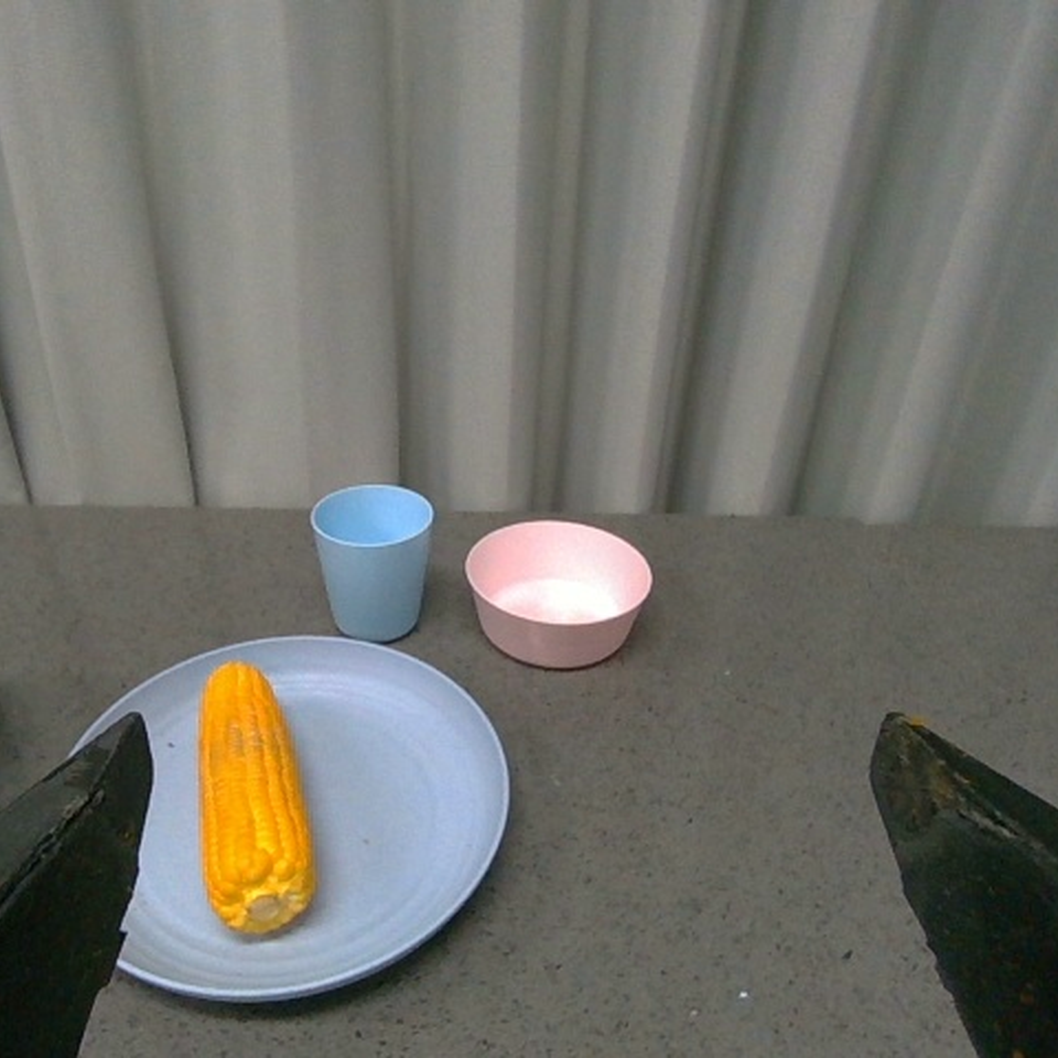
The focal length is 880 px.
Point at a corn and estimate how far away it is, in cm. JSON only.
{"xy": [258, 869], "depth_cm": 36.6}
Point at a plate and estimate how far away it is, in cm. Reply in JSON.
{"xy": [402, 759], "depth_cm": 47.7}
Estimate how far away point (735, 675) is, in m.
0.545
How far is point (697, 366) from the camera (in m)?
0.705
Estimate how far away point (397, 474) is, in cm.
73.7
